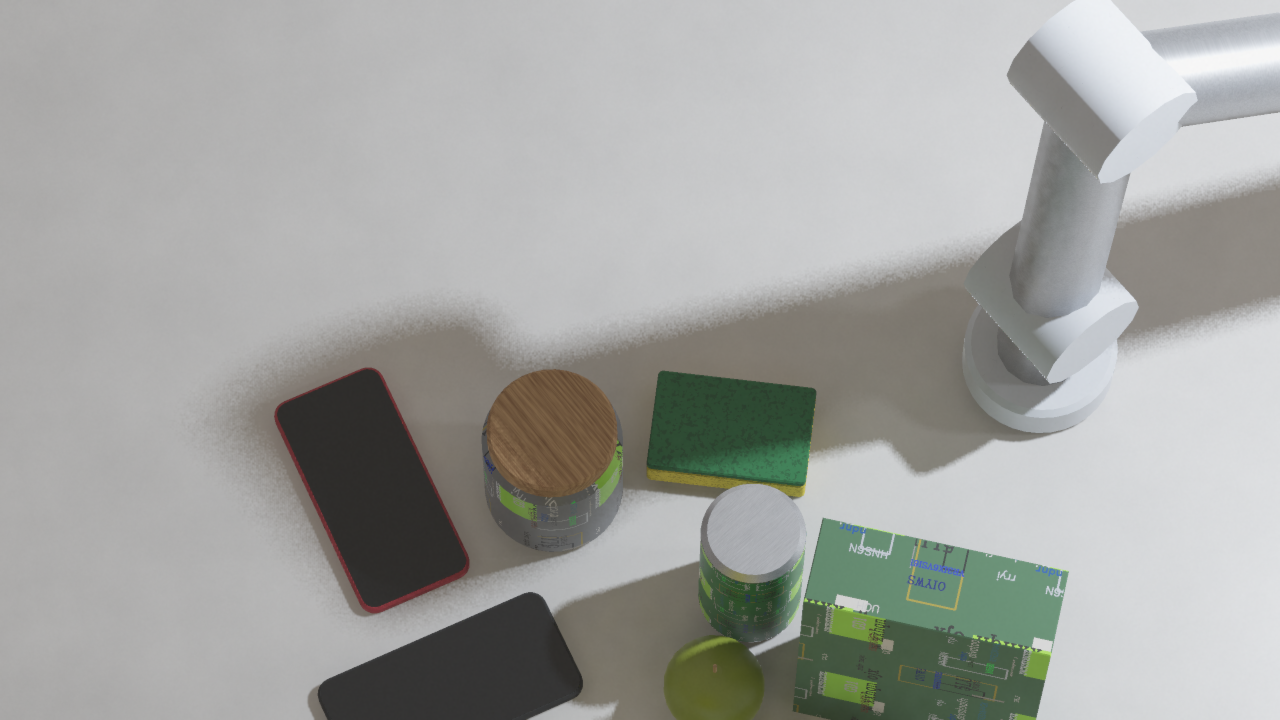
[INFO] d(the point at (1082, 215), the sponge seen at (730, 432)) (feet): 1
[INFO] point-to-point distance the point at (724, 38)–the point at (79, 537) (feet): 2
[INFO] depth at the box seen at (922, 630) (feet): 10
[INFO] estimated depth of the sponge seen at (730, 432) (feet): 11
